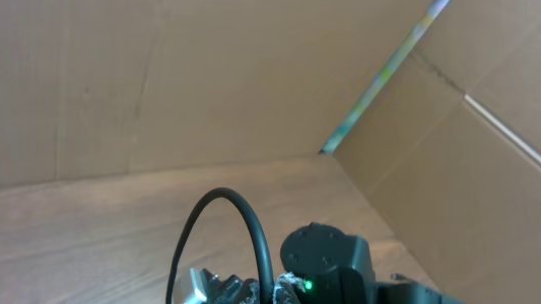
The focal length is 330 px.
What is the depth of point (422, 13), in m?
0.914
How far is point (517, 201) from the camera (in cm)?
82.2
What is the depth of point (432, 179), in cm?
98.0
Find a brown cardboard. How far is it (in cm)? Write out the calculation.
Pixel: (416, 101)
Opposite edges: (347, 172), (436, 76)
Apparent size = √((436 − 347)² + (172 − 76)²) = 131 px
True size ≈ 42.3 cm
Distance from the camera = focal length × true size ÷ apparent size = 330 × 42.3 ÷ 131 = 106.6 cm
